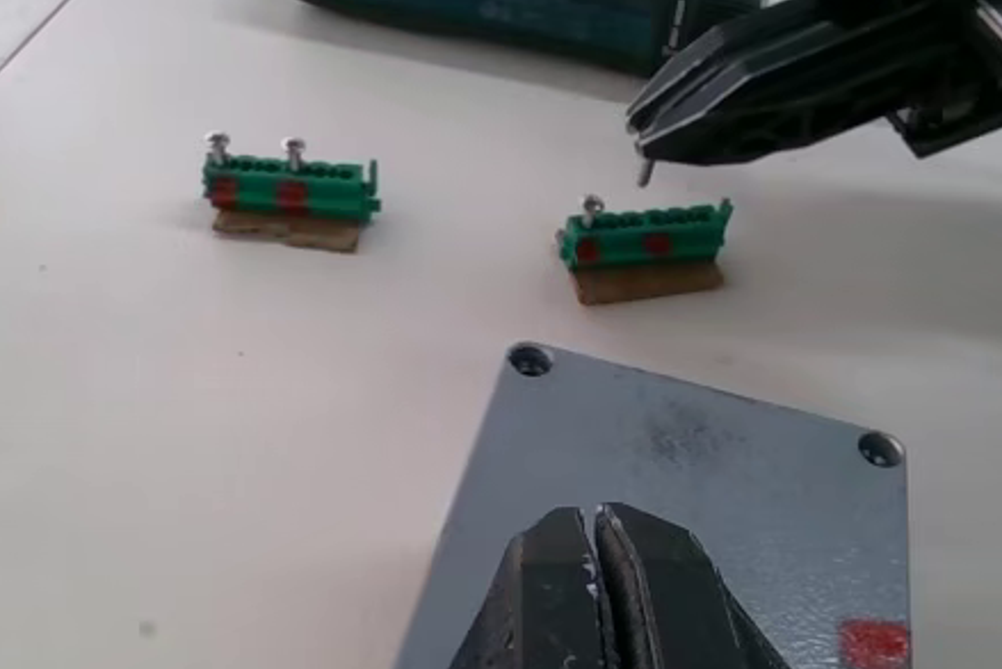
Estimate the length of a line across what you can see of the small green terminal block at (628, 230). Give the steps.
Actual span ≈ 4.5 cm
Endpoints: (558, 235), (726, 224)
Span in pixels = √((726 - 558)² + (235 - 224)²) = 168 px
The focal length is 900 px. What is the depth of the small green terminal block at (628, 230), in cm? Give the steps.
Distance from the camera = focal length × actual span / span in pixels = 900 × 4.5 / 168 = 24.1 cm
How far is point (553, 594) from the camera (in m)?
0.073
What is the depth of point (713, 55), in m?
0.218
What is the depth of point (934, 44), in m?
0.204
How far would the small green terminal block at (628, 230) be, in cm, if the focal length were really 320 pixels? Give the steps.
Distance from the camera = focal length × actual span / span in pixels = 320 × 4.5 / 168 = 8.6 cm
